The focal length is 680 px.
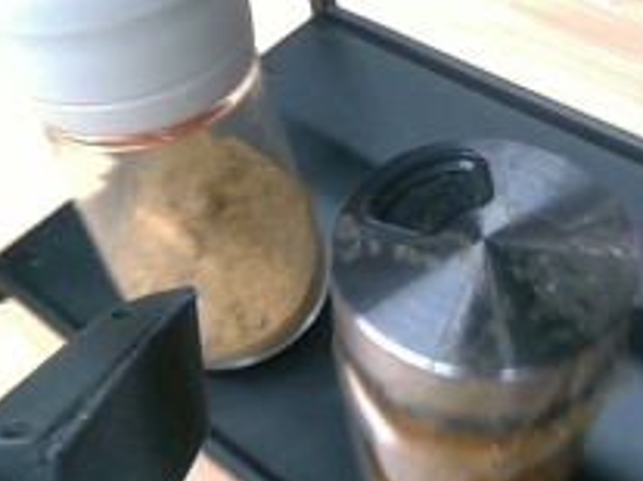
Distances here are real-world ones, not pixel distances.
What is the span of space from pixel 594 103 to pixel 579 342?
23.2cm

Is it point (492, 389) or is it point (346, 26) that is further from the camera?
point (346, 26)

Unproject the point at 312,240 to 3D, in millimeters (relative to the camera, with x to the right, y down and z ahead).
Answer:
(-2, 0, 216)

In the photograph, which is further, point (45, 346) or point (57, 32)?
point (45, 346)

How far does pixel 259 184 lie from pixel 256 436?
0.081 metres

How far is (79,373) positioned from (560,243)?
0.075m

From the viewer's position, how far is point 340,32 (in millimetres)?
344

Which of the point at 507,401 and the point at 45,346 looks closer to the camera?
the point at 507,401

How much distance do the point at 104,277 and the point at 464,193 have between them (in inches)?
6.97

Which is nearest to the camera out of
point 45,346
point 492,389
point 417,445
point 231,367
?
point 492,389

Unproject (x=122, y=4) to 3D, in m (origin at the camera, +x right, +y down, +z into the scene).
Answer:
(-0.035, -0.042, 0.130)

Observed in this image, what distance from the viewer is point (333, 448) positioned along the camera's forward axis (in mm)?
205

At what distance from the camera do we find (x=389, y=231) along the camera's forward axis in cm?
11.6

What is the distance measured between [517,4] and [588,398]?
0.298 meters

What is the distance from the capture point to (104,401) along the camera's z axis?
0.236 ft

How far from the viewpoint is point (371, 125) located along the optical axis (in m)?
0.300

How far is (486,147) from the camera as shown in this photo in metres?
0.125

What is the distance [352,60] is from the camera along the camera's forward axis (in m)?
0.330

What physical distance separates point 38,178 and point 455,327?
25.8 centimetres

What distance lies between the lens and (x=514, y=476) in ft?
0.407

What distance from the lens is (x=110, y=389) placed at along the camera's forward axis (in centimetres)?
7.3

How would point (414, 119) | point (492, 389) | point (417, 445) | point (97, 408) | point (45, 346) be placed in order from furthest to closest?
point (414, 119) > point (45, 346) > point (417, 445) > point (492, 389) > point (97, 408)

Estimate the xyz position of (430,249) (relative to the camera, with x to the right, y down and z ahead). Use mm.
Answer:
(19, 2, 113)
